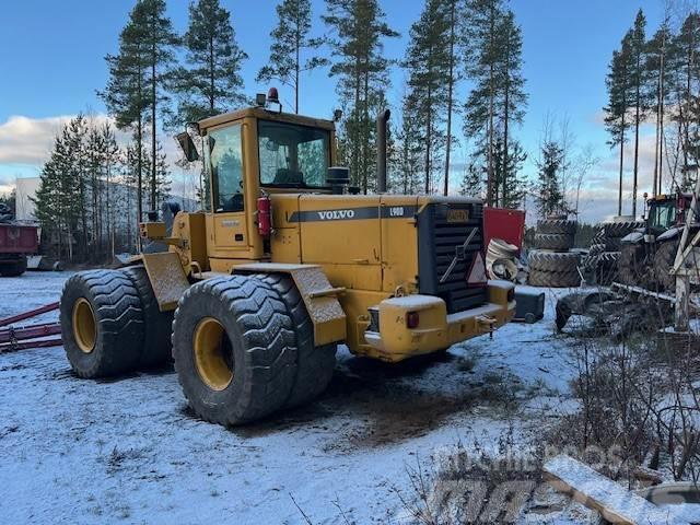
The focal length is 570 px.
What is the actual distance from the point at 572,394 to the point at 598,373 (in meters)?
1.37

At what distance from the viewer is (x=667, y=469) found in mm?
3301

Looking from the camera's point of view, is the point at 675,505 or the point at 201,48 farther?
the point at 201,48

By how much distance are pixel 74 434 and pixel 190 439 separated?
1.01 m

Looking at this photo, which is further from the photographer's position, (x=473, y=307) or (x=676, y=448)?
(x=473, y=307)

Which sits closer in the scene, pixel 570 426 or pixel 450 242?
pixel 570 426

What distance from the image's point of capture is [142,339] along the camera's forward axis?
679 cm

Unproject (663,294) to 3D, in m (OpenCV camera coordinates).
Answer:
(3.91, 0.40, 7.07)

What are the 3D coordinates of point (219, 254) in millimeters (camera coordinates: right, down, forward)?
(-1477, -93, 6402)

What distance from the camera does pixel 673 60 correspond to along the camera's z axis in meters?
7.51

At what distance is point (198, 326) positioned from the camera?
5348 millimetres

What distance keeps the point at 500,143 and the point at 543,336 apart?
71.9 feet

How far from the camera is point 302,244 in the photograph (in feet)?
18.7

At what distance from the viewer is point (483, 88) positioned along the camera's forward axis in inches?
1053

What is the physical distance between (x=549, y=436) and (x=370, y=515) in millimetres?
1446

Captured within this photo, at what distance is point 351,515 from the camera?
3223mm

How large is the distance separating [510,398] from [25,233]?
22.8 metres

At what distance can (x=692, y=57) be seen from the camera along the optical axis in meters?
4.17

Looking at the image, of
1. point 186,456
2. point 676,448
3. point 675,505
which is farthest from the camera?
point 186,456

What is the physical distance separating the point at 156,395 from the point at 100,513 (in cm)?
254

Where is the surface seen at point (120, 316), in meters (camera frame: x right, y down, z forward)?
(-2.65, 0.63, 6.55)

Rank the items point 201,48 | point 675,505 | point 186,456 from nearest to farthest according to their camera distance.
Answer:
point 675,505 → point 186,456 → point 201,48

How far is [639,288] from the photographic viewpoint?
611 cm
